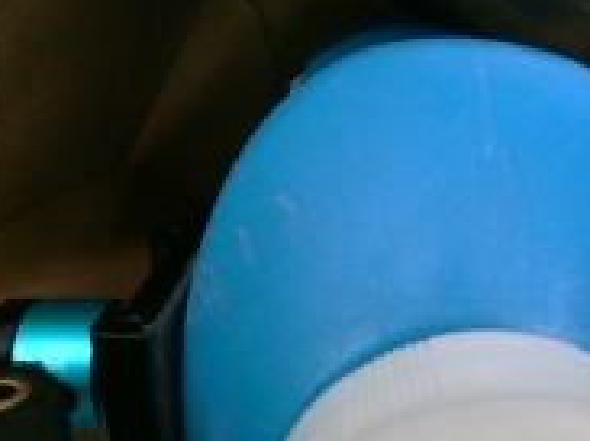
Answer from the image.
What distance separates the surface at x=169, y=413 from the camera?

89 mm

How far apart, point to point, are the bottle at x=446, y=214 and the surface at x=307, y=313?

19 mm

Need depth of the bottle at x=446, y=214 from the camera.

76 mm

200 mm: is the surface at x=459, y=136 farther than that from the camera?

No

How distant is the surface at x=169, y=413 from the surface at x=578, y=323?

51 mm

